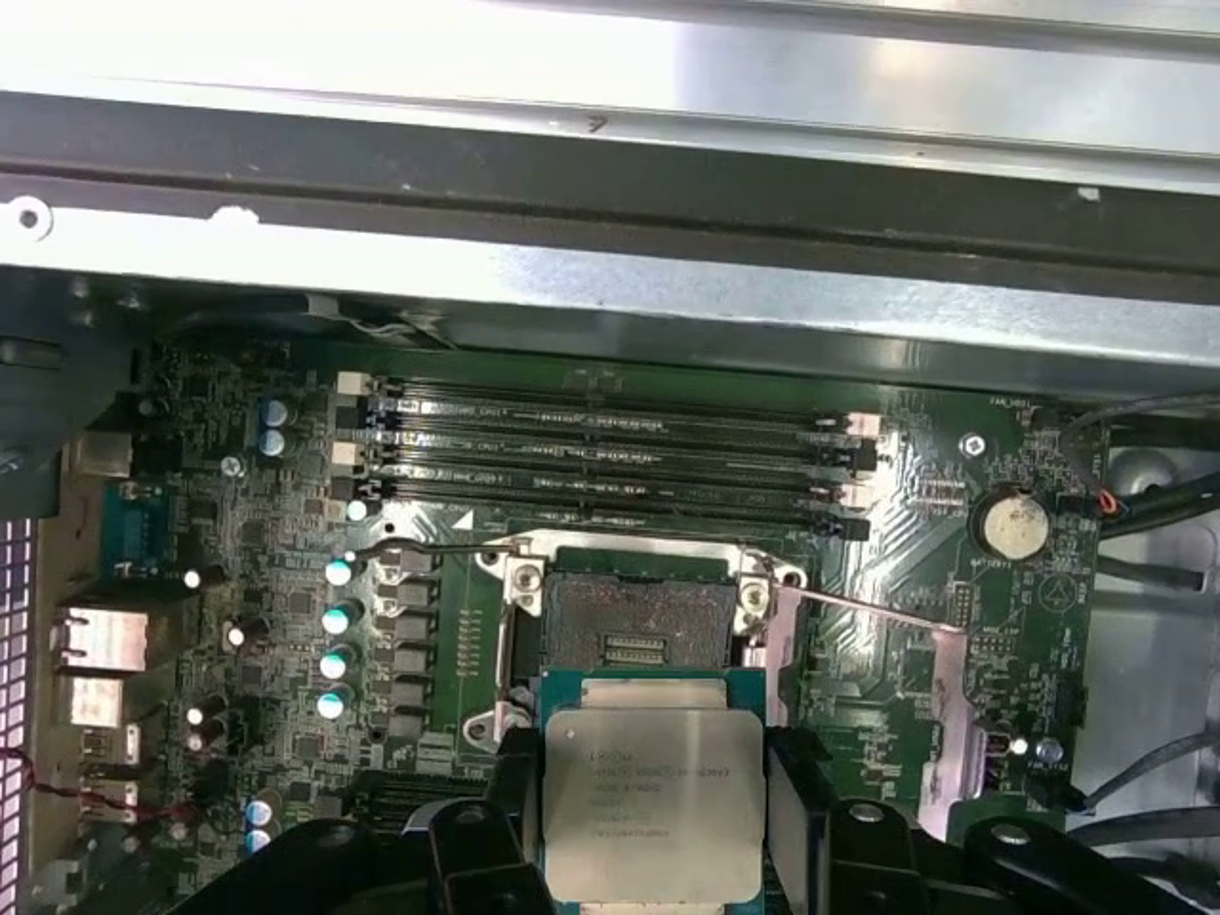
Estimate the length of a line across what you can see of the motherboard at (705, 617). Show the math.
Physical span ≈ 28.4 cm
Opposite edges: (149, 617), (1087, 617)
Span in the image = 1087 − 149 = 938 px
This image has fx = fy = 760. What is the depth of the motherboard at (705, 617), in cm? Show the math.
Depth = focal length × physical span / span in the image = 760 × 28.4 / 938 = 23.0 cm
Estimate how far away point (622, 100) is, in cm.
25.4
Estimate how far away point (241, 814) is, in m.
0.240
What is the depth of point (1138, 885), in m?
0.094
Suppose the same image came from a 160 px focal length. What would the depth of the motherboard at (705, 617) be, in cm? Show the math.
Depth = focal length × physical span / span in the image = 160 × 28.4 / 938 = 4.8 cm
